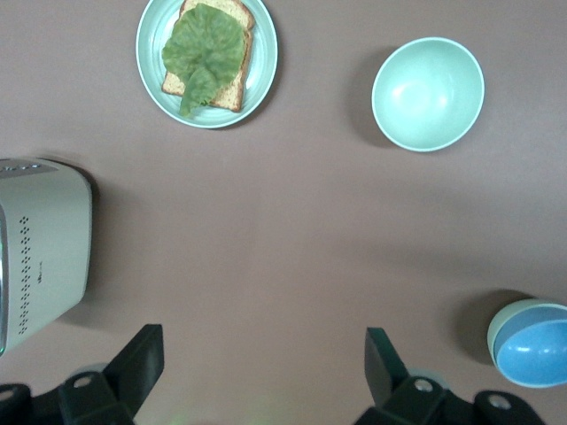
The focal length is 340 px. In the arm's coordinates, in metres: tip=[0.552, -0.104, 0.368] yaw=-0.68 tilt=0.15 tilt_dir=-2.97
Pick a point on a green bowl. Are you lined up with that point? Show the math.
Green bowl: pixel (428, 90)
Spot straight below the gripper: (303, 208)
Offset right in the picture ≈ 0.170 m
Offset up in the picture ≈ 0.166 m
Picture right, in the arm's axes = (cos(yaw), sin(yaw)) = (cos(-0.68), sin(-0.68)) = (0.778, -0.629)
Picture up, in the arm's axes = (-sin(yaw), cos(yaw)) = (0.629, 0.778)
Move = offset right · picture right + offset up · picture up = 0.170 · (0.778, -0.629) + 0.166 · (0.629, 0.778) = (0.237, 0.022) m
Target = tip + move = (0.552, -0.104) + (0.237, 0.022) = (0.789, -0.082) m
Distance to move = √(0.237² + 0.022²) = 0.238 m
Lined up (within 0.02 m)? 0.238 ≥ 0.02, so no
